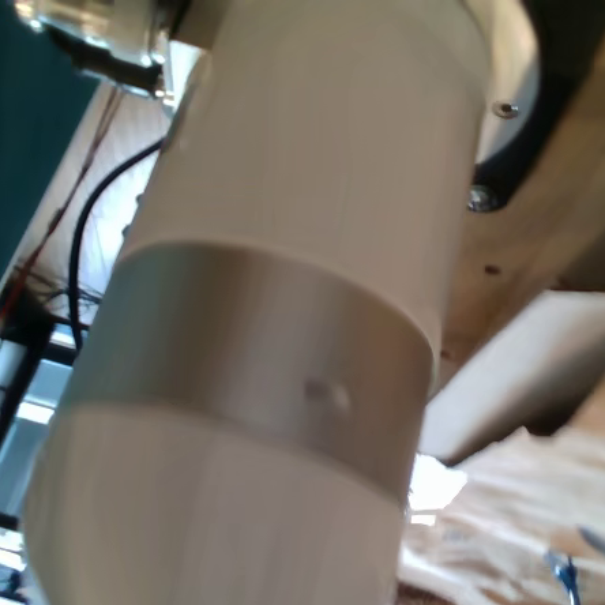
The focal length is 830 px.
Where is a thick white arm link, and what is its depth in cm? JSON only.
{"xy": [250, 380], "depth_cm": 17.4}
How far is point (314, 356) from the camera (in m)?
0.180
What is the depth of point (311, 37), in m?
0.215
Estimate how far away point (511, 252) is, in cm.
38.8
